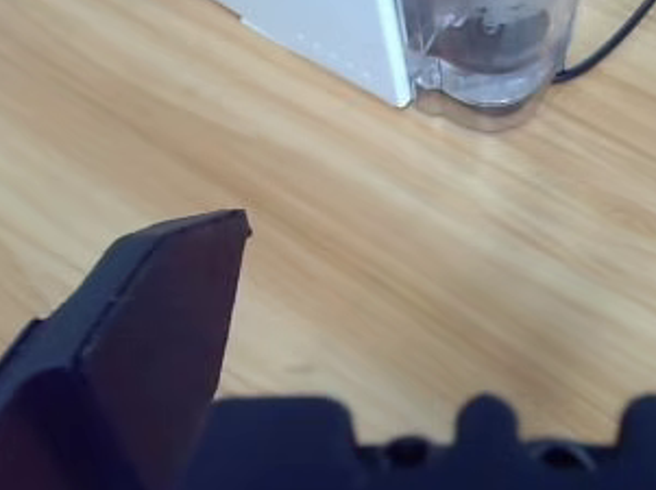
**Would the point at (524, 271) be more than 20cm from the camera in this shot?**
yes

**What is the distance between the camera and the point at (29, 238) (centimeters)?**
39.6cm

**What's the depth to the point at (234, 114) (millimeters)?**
404mm

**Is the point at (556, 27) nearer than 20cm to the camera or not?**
no

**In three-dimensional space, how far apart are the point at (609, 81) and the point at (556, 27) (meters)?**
0.079m

